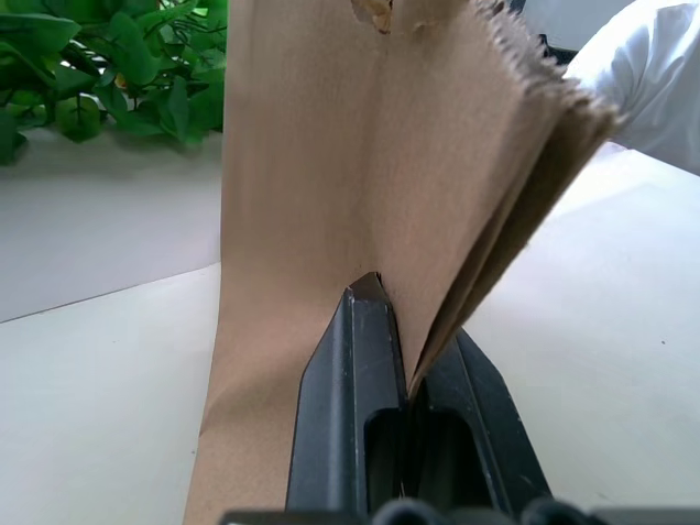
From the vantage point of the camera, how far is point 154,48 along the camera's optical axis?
309 mm

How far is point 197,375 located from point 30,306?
0.088 m

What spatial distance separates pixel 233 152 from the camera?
0.618 feet

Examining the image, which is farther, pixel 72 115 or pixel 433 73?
pixel 72 115

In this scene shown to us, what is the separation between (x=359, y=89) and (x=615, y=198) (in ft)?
1.434

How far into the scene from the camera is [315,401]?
61mm

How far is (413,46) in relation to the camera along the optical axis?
0.073 meters

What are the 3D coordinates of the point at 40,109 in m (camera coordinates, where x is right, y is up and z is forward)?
(-0.226, 0.112, 0.309)

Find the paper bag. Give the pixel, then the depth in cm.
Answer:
(361, 165), 9.8 cm

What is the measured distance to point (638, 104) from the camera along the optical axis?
0.707 metres

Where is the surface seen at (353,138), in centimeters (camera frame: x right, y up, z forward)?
(0.1, 2.9, 10.0)

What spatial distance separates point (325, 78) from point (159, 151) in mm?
260

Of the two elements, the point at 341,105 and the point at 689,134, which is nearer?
the point at 341,105

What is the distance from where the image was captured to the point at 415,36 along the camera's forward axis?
72mm

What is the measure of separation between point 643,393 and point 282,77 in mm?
224

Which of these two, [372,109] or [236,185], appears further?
[236,185]

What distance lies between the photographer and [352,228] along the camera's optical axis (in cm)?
10.4

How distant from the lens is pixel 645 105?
0.705 metres
